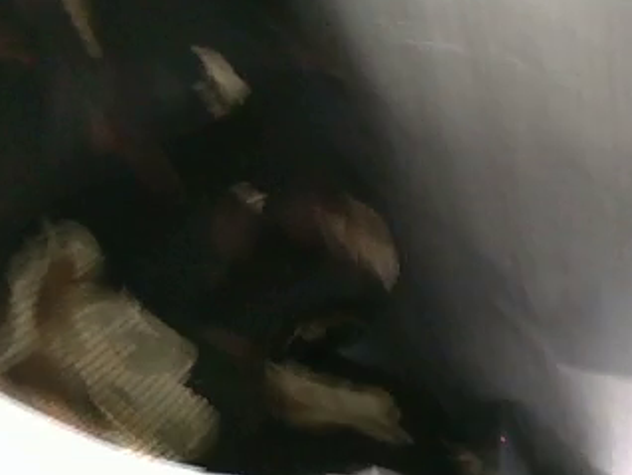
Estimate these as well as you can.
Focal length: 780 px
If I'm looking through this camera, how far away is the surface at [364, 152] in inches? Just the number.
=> 5.3
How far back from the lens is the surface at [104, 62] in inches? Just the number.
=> 4.1
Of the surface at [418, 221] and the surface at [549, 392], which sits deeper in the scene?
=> surface at [549, 392]
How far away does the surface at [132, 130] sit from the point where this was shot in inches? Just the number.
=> 4.2
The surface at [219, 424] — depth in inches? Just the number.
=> 4.4
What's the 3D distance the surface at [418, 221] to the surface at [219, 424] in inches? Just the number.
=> 2.1
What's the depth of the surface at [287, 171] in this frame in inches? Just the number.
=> 4.8
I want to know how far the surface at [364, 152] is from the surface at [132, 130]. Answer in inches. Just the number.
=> 1.7
